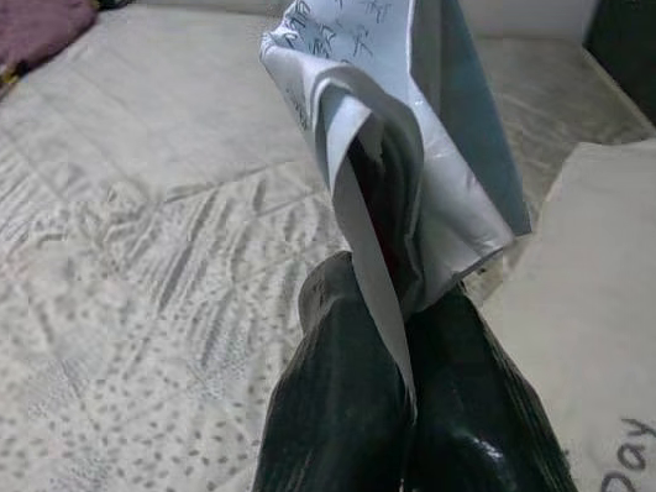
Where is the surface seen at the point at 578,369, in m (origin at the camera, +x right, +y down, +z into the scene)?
(0.184, 0.090, 0.361)

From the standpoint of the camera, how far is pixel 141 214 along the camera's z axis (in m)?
0.683

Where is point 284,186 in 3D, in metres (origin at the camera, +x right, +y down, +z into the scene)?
(-0.063, -0.088, 0.745)

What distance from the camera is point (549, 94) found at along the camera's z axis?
3.355ft

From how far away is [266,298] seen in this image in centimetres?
57.6

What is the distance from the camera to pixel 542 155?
847mm

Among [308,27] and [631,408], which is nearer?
[308,27]

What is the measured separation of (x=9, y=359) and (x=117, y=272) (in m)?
0.141

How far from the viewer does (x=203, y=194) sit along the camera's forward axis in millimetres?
721

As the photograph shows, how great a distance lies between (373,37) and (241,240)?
22.64 inches

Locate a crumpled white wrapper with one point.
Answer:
(399, 150)

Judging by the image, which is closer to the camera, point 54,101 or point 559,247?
point 559,247

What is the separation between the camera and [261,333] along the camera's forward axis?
53.8cm

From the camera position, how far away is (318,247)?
0.646 metres

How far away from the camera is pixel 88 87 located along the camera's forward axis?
0.958m

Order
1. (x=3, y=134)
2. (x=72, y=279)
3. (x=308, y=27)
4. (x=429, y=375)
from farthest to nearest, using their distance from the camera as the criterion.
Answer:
(x=3, y=134) → (x=72, y=279) → (x=308, y=27) → (x=429, y=375)

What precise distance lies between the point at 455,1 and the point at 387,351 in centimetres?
6.3

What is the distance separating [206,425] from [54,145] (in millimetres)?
571
